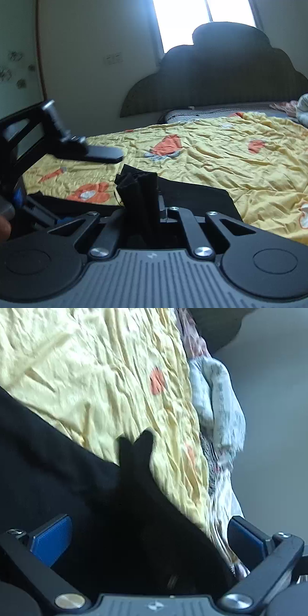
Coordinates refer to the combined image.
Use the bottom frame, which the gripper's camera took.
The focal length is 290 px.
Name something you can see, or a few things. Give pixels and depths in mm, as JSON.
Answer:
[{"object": "yellow flowered bedspread", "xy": [82, 348], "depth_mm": 280}]

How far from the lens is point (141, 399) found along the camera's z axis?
0.417 meters

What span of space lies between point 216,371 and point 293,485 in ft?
4.007

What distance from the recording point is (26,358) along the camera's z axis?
19.8 cm

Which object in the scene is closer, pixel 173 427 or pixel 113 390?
pixel 113 390

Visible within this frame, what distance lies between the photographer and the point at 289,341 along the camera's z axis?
6.474 feet

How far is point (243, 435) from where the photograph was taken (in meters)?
1.253

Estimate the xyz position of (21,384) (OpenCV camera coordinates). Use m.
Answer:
(-0.099, -0.057, 0.190)

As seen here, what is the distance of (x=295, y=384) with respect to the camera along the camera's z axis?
1.915 metres

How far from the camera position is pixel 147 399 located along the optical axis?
0.442 meters

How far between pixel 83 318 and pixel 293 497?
74.79 inches

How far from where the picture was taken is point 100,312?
33.5cm

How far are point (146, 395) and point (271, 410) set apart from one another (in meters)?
1.774

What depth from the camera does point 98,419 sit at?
0.948 ft

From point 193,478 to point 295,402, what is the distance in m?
1.716

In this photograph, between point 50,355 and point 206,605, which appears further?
point 50,355

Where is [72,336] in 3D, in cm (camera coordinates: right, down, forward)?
(-8.4, -12.8, 26.5)

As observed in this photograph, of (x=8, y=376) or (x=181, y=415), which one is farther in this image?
(x=181, y=415)
